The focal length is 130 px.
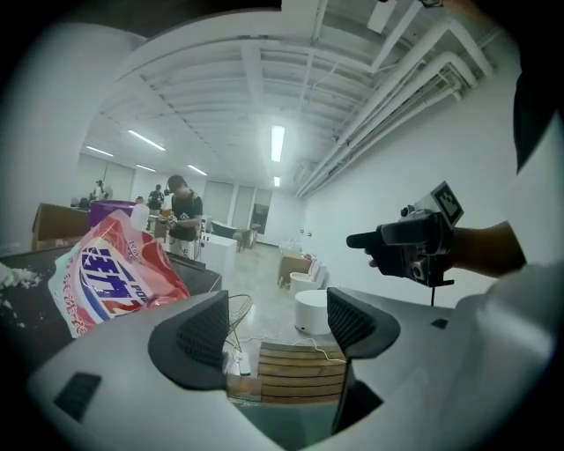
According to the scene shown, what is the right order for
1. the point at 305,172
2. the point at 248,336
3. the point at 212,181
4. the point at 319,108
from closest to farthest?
the point at 248,336 → the point at 319,108 → the point at 305,172 → the point at 212,181

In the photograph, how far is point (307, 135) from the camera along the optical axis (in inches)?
77.74

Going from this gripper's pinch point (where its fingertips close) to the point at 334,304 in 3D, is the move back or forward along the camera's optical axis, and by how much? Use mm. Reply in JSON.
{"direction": "back", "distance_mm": 33}

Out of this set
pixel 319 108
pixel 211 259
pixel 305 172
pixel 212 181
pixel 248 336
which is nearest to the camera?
pixel 248 336

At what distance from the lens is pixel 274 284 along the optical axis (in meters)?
2.61

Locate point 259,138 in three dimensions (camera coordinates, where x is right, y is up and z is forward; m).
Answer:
(-0.366, 1.715, 2.305)

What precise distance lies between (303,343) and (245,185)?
4595mm

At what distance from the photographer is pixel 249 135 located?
7.405 feet

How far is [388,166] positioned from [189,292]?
1897 mm

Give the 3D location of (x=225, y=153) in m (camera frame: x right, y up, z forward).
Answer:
(-1.432, 1.971, 3.193)

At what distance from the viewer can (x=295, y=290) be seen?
221.7 centimetres

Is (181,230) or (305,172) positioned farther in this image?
(305,172)

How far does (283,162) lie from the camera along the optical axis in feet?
10.57

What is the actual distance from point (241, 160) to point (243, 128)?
157.1 centimetres

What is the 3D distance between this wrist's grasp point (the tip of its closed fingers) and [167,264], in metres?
0.16

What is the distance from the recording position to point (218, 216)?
4666 mm

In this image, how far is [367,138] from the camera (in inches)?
50.92

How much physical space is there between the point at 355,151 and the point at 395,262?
2095mm

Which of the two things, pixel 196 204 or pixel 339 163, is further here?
pixel 339 163

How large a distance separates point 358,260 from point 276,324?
131.5 cm

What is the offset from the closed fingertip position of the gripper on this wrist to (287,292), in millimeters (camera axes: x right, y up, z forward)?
(167, -1188, 2224)

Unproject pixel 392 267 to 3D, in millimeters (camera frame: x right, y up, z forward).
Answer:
(194, -69, 180)

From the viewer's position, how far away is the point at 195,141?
259.1cm

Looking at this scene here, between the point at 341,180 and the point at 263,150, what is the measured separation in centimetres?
180.3

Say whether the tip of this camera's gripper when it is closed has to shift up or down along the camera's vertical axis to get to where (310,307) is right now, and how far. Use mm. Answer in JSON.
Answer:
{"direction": "down", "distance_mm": 870}

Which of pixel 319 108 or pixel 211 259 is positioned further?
pixel 211 259

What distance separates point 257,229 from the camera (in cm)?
465.5
